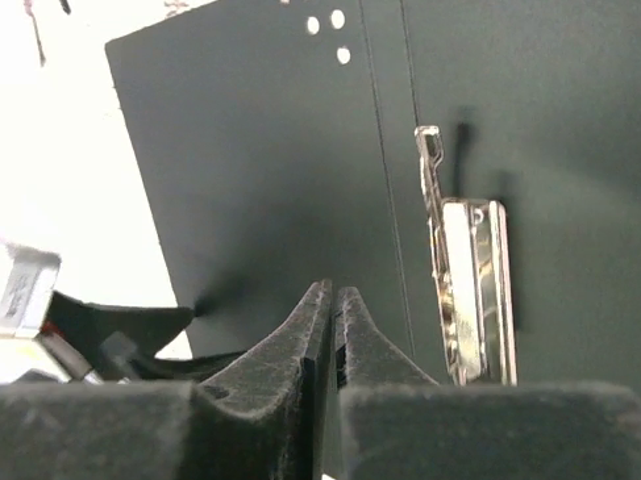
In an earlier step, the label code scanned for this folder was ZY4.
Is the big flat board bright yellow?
No, it's dark.
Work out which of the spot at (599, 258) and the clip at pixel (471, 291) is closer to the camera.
The spot at (599, 258).
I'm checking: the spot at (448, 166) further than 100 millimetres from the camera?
Yes.
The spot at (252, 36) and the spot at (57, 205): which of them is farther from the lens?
The spot at (57, 205).
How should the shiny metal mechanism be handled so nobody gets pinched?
Keep fingers clear of its moving parts and move its lever slowly.
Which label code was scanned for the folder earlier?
The label code scanned earlier was ZY4.
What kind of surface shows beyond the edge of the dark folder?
A bright white surface
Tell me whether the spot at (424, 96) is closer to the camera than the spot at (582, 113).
No.
